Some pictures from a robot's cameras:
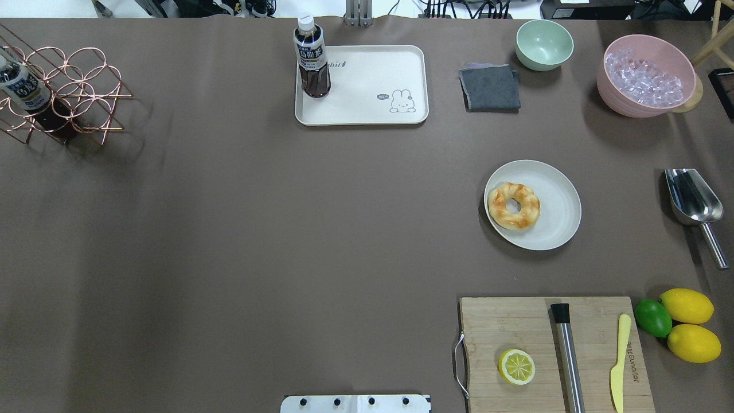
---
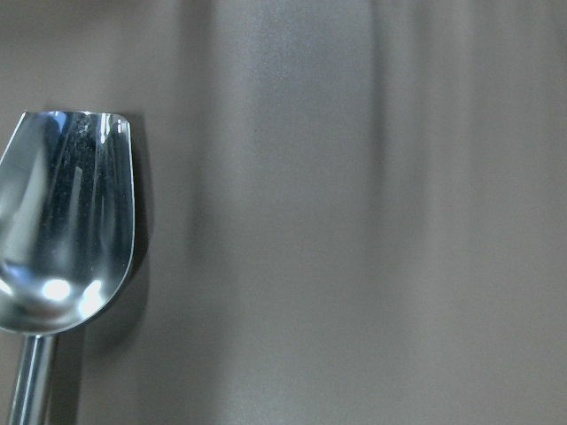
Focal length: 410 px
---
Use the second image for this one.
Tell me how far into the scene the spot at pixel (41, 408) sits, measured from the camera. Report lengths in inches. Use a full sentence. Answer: The photo places the spot at pixel (41, 408) at a depth of 9.1 inches.
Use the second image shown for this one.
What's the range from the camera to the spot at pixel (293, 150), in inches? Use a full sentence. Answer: Along the camera's viewing axis, the spot at pixel (293, 150) is 11.3 inches out.
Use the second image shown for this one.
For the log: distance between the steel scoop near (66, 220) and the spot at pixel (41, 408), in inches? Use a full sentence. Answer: Taking depth into account, the steel scoop near (66, 220) and the spot at pixel (41, 408) are 4.3 inches apart.
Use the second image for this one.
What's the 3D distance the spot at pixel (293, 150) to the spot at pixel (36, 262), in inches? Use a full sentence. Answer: From the spot at pixel (293, 150) to the spot at pixel (36, 262) it is 7.0 inches.
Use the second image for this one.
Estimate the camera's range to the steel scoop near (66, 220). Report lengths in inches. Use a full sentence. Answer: The range from the camera to the steel scoop near (66, 220) is 10.1 inches.
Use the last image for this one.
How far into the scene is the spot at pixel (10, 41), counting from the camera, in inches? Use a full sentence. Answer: Along the camera's viewing axis, the spot at pixel (10, 41) is 11.3 inches out.
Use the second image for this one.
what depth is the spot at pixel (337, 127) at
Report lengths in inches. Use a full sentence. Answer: The distance between the lens and the spot at pixel (337, 127) is 11.4 inches.
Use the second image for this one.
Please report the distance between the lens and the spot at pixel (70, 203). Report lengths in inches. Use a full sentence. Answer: The spot at pixel (70, 203) has a depth from the camera of 10.2 inches.
